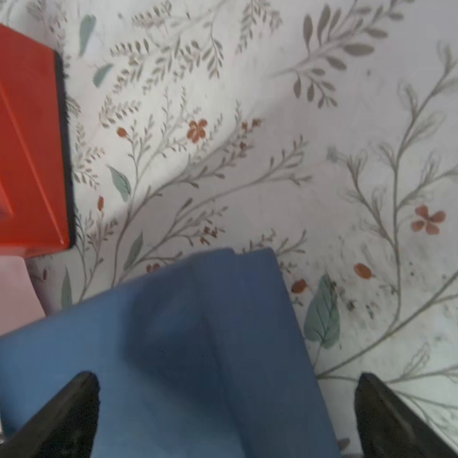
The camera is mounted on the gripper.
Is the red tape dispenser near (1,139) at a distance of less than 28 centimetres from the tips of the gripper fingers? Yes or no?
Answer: Yes
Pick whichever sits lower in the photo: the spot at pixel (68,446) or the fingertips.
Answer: The spot at pixel (68,446)
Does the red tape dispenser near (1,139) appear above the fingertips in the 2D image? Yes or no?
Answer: Yes
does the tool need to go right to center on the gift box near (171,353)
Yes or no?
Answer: No
